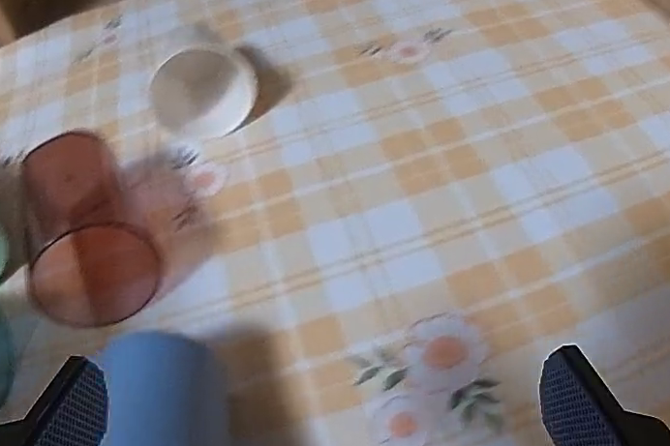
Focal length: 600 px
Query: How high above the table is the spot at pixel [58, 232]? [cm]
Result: Its height is 6.7 centimetres.
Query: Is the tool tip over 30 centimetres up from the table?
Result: nope
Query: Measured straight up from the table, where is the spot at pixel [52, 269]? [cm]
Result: Its height is 5.4 centimetres.
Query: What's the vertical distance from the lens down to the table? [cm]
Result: It's 24.8 centimetres up.
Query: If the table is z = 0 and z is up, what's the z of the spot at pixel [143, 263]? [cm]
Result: It's 2.9 centimetres up.
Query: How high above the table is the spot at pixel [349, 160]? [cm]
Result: Its height is 0.0 centimetres.
